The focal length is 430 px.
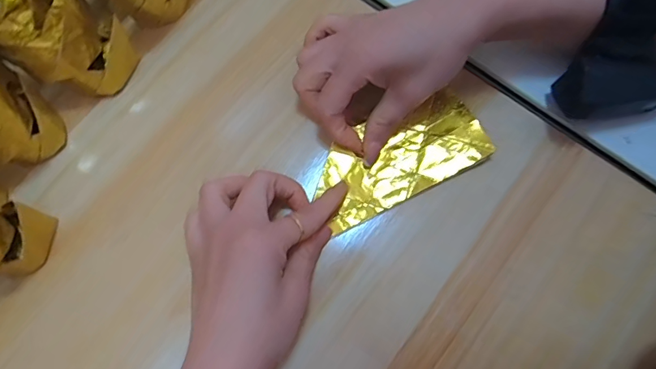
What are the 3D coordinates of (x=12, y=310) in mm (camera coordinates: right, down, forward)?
(-200, 80, 272)

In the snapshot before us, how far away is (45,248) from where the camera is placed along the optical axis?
27.4 cm

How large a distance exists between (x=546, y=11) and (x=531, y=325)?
18.8 centimetres

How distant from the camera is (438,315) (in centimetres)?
26.5

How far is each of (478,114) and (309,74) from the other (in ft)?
0.41

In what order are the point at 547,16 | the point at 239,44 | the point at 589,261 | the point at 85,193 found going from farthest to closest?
the point at 239,44
the point at 85,193
the point at 589,261
the point at 547,16

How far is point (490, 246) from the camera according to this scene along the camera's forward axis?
28.3 cm

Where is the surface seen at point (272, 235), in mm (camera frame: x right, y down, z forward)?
(-30, 28, 234)

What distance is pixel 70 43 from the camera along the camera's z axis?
0.888 feet

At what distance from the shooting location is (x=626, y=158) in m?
0.28

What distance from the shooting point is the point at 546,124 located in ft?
0.98

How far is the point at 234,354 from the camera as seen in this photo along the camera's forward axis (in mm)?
209

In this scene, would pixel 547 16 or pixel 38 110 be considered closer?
pixel 547 16

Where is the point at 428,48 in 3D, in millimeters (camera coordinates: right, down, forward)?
(59, -80, 252)

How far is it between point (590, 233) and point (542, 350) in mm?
86

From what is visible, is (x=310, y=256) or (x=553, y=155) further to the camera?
(x=553, y=155)

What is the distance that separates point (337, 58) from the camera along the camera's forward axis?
270 mm

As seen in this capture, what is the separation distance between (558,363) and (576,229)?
0.287 feet

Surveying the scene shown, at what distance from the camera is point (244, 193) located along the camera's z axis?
0.846 feet

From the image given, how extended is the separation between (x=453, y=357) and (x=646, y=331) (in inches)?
4.66

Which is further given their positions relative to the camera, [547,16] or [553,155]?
[553,155]

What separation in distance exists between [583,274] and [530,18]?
164 mm

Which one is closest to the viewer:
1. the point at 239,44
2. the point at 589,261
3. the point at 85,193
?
the point at 589,261
